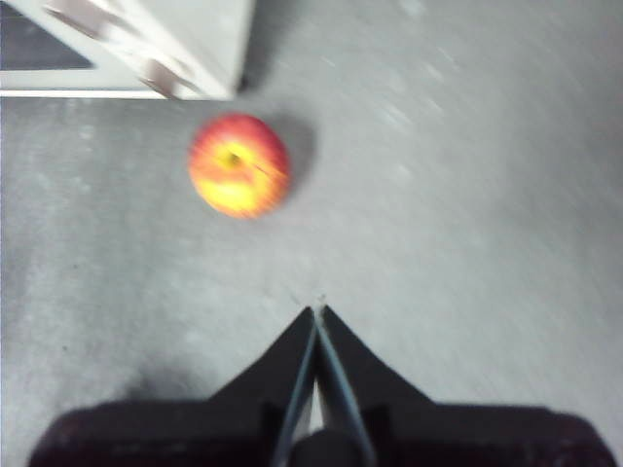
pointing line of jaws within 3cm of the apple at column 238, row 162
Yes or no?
no
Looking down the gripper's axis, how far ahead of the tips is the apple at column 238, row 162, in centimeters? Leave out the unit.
20.4
